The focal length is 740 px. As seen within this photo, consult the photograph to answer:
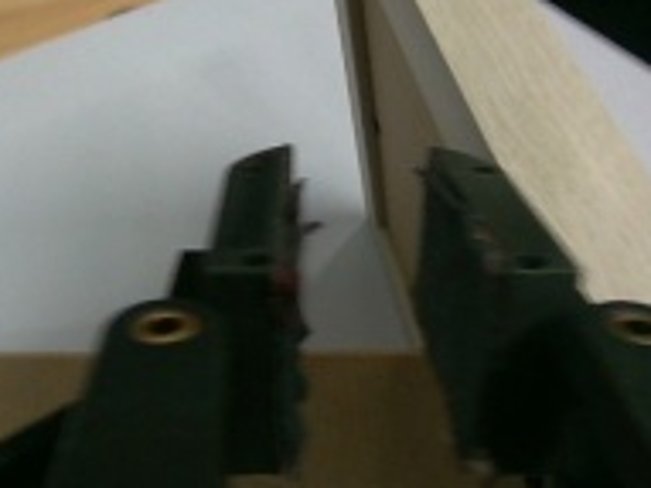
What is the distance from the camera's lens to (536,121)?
0.144 metres

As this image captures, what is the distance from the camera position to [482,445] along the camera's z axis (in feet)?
0.288

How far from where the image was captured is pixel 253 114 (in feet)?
1.228

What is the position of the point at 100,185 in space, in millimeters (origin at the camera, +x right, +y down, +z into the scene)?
(-99, -26, 321)

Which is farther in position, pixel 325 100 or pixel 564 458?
pixel 325 100

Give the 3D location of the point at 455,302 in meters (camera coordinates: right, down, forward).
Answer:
(0.016, 0.007, 0.094)

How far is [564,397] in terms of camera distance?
7.7 cm

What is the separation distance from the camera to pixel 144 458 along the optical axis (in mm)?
57

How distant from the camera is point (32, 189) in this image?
1.016ft

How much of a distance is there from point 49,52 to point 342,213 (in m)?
0.170

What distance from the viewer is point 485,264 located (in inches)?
3.23

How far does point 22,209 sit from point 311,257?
12.5 centimetres

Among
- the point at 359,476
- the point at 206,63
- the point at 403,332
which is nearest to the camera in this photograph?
the point at 359,476

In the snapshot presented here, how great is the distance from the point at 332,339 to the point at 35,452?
0.240 metres

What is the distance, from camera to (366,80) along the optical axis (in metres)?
0.258

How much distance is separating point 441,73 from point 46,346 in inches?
7.28

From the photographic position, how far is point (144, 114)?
35.4cm

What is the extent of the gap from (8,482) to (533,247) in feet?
0.190

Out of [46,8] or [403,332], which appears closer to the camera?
[403,332]

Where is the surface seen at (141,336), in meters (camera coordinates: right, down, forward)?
(-0.018, 0.009, 0.073)

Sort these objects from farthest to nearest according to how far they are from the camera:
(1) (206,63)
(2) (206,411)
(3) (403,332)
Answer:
(1) (206,63), (3) (403,332), (2) (206,411)

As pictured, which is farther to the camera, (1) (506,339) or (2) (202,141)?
(2) (202,141)

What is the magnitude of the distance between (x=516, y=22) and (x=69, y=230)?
0.683ft
